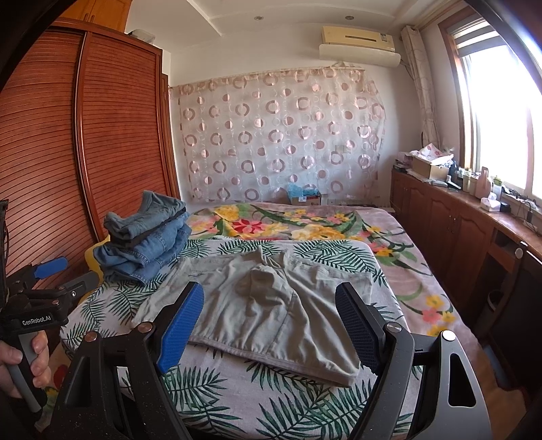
**Question:** What is the depth value of the spot at (400, 248) (meters)? Round it.
**Answer:** 0.9 meters.

**Question:** I'd like the distance from the camera to the spot at (197, 67). In meters, please. Round it.
**Answer:** 1.7 meters.

**Question:** Estimate the camera's range to the spot at (246, 133). In meters, please. Round it.
**Answer:** 2.0 meters.

**Question:** What's the distance to the spot at (247, 223) from the camera position (meters)? Round it.
**Answer:** 1.4 meters.

**Question:** From where the camera stands, is the spot at (310, 116) or the spot at (208, 271) closer?
**Answer:** The spot at (208, 271).

